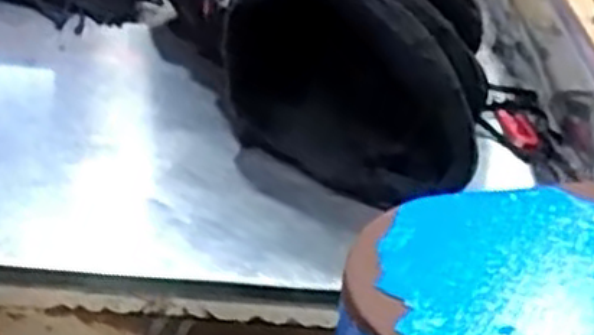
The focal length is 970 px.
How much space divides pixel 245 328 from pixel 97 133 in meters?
0.206

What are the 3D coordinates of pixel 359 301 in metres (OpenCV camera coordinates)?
(0.014, 0.030, 0.215)

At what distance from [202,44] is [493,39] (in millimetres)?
262

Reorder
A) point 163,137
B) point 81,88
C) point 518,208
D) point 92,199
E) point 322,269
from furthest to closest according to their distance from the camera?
point 81,88 → point 163,137 → point 92,199 → point 322,269 → point 518,208

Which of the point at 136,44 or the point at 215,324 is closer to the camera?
the point at 215,324

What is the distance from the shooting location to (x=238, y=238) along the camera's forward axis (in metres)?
0.589

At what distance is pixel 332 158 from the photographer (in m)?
0.659

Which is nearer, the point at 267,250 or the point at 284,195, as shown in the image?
the point at 267,250

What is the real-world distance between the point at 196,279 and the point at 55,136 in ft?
0.643

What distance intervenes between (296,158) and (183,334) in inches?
5.95

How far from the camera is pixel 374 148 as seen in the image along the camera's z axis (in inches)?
26.15

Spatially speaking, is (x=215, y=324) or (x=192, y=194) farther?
(x=192, y=194)

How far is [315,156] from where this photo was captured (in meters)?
0.664

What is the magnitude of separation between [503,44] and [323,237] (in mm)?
364

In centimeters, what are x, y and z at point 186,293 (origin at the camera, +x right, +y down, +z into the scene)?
(-6.3, 7.3, 56.5)

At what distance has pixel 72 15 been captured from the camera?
88.2 centimetres

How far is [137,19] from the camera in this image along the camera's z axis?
88.4cm

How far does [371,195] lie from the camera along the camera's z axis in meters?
0.631

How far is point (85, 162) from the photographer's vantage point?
0.671m

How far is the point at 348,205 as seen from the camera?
24.85 inches

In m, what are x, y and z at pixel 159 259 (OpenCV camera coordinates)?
(-0.080, 0.054, 0.574)

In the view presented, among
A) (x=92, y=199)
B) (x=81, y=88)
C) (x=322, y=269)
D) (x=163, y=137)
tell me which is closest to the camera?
(x=322, y=269)

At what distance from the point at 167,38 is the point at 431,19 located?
1.024 ft
